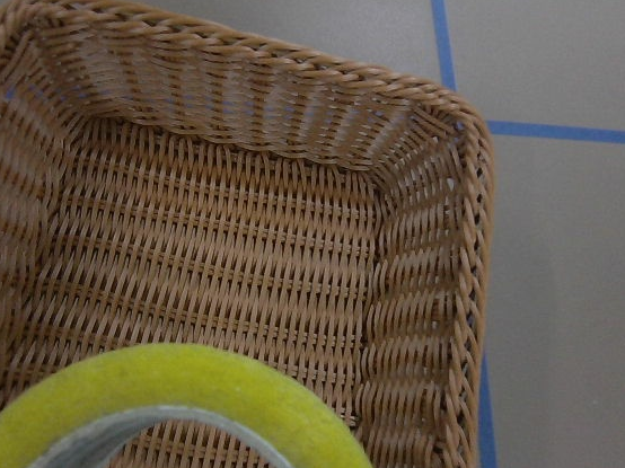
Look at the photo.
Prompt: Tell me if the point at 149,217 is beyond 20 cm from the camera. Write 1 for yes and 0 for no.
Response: 1

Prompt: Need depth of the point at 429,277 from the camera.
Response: 26.2 cm

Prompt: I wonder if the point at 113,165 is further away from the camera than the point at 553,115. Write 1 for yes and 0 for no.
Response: 0

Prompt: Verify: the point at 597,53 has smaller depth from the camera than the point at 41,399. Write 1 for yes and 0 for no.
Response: 0

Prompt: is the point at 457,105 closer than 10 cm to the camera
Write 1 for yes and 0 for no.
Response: 0

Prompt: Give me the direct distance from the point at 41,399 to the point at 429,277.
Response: 19.0 cm

